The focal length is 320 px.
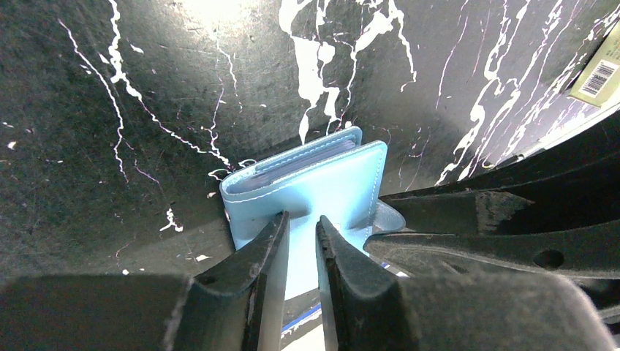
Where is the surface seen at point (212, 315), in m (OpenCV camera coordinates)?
(-0.014, 0.020, 0.047)

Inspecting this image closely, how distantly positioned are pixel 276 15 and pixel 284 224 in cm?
7.7

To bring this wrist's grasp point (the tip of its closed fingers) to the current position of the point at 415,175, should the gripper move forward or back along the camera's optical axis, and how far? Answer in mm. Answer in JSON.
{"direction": "forward", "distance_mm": 89}

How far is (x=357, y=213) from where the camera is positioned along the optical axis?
0.174m

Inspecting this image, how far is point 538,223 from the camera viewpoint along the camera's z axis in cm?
15.0

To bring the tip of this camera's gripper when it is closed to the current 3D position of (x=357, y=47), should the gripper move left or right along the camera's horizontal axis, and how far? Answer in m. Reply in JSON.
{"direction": "right", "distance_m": 0.024}

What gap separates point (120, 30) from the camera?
79 mm

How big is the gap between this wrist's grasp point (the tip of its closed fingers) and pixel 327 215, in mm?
20

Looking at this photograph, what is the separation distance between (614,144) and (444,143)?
109mm

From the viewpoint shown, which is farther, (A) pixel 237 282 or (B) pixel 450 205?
(B) pixel 450 205

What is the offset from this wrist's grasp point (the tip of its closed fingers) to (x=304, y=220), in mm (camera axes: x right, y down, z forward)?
(2, 3, 7)

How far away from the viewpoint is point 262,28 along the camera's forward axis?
100 millimetres

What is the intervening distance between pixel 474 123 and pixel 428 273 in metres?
0.139

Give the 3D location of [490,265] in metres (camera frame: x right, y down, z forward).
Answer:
(0.078, 0.036, 0.130)

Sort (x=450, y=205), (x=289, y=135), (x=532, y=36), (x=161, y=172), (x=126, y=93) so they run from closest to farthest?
1. (x=126, y=93)
2. (x=161, y=172)
3. (x=289, y=135)
4. (x=450, y=205)
5. (x=532, y=36)

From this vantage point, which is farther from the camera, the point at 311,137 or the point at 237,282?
the point at 311,137

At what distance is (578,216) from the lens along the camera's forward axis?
140mm

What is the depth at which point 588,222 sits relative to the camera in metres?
0.136

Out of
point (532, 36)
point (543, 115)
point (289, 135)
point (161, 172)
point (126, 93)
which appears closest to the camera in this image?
point (126, 93)

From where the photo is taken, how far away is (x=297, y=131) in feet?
0.452

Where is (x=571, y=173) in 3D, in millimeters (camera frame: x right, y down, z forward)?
(115, -2, 134)

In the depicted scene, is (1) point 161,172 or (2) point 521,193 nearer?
(1) point 161,172

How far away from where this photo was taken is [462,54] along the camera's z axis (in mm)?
170

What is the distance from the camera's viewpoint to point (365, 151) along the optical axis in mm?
143

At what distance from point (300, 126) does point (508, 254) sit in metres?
0.100

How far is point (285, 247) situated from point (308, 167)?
0.122 feet

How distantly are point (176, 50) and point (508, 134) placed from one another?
314mm
